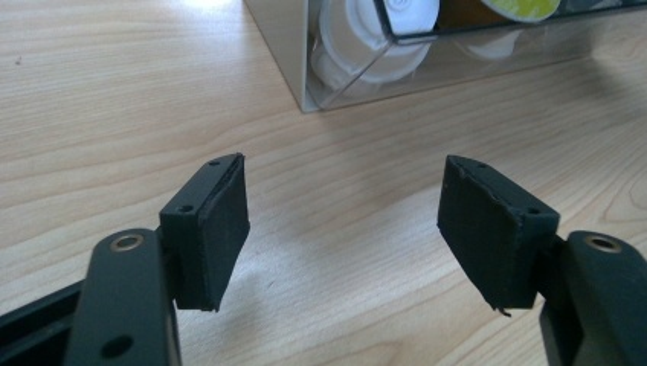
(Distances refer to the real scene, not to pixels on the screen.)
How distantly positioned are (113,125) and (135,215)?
0.178 ft

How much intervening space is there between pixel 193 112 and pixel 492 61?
176 mm

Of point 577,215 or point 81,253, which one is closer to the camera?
point 81,253

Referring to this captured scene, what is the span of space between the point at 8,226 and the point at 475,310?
19.8cm

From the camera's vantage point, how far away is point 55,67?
0.181 m

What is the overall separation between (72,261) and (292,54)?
140 mm

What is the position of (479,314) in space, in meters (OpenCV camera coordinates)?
(0.068, 0.057, 0.143)

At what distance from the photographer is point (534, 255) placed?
0.074m

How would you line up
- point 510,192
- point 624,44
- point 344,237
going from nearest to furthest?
point 510,192, point 344,237, point 624,44

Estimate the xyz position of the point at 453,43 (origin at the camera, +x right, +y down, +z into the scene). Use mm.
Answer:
(60, -65, 152)

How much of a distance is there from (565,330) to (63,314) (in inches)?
3.82

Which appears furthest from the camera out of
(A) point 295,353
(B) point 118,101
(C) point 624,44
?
(C) point 624,44

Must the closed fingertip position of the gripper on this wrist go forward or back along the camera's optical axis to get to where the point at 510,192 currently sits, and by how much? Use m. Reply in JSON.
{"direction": "back", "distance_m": 0.027}

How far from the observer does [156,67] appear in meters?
0.192

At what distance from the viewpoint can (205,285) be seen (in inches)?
2.95

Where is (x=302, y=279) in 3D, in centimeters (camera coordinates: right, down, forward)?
(-0.9, 4.1, 14.0)

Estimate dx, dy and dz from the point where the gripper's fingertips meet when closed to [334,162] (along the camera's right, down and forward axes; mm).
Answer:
(1, -6, 67)

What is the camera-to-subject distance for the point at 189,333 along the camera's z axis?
12.4 centimetres

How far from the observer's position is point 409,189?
0.568 feet

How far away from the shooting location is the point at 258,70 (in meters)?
0.203

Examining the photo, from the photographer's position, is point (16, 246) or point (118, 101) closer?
point (16, 246)

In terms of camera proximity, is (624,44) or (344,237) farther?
(624,44)

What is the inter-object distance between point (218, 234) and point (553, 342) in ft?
0.251

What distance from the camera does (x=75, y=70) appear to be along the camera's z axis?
0.596 feet

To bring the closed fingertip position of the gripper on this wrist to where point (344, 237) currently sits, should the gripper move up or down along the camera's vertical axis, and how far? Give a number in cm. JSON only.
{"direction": "down", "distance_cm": 3.0}

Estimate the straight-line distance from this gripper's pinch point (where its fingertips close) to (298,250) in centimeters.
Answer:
5.5

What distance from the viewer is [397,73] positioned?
16.1cm
